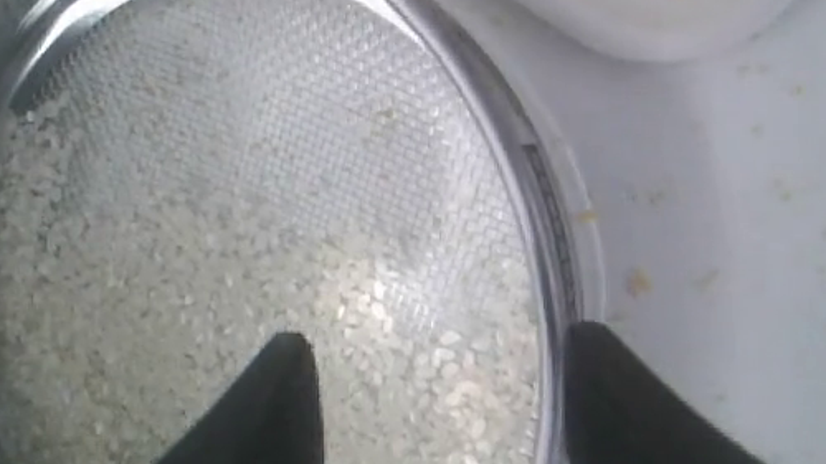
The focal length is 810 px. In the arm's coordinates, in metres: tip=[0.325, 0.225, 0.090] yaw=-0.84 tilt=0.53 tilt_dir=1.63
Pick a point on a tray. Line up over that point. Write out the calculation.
Tray: at (621, 12)
Where the gripper would land: (541, 338)
Gap right in the image ≈ 0.014 m
Gap up in the image ≈ 0.073 m
Image right, in the arm's axes = (cos(yaw), sin(yaw)) = (cos(-0.84), sin(-0.84)) = (0.667, -0.745)
Image up, in the arm's axes = (-sin(yaw), cos(yaw)) = (0.745, 0.667)
Move = gap right * image right + gap up * image up = 0.014 * (0.667, -0.745) + 0.073 * (0.745, 0.667) = (0.064, 0.038) m
Target = tip + move = (0.325, 0.225) + (0.064, 0.038) = (0.389, 0.263) m
Length of the move = sqrt(0.064^2 + 0.038^2) = 0.074 m
Lined up before the move (within 0.02 m)? 0.074 >= 0.02, so no
